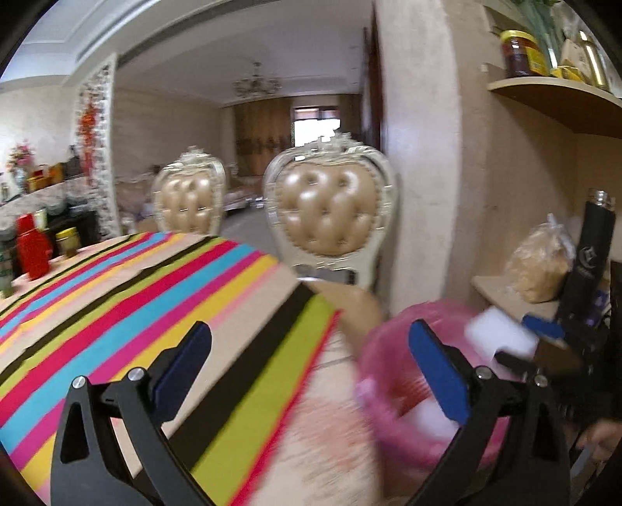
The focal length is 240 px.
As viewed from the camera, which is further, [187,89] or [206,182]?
[187,89]

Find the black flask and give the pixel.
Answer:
(594, 249)

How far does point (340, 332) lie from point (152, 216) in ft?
9.867

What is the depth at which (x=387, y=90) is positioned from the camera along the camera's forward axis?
100.2cm

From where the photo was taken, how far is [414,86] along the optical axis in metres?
0.536

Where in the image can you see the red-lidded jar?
[520, 55]

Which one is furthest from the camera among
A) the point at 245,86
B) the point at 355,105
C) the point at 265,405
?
the point at 355,105

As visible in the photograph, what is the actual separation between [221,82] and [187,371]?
4756mm

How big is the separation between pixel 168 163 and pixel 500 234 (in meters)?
4.511

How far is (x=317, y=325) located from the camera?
0.327 metres

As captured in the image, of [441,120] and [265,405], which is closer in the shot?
[265,405]

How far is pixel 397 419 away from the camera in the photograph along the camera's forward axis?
0.157m

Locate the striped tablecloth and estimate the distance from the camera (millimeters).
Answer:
[163, 288], 421 millimeters

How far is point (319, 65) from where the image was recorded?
2.955 metres

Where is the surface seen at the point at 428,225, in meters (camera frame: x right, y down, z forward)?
(0.292, -0.077, 0.542)

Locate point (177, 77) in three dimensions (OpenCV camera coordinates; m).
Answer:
(-2.106, -2.840, 2.558)

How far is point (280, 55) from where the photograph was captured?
2.610 meters

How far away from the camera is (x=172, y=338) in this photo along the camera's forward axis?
29.0 cm

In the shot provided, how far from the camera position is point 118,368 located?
216mm

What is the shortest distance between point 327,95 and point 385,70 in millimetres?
4231
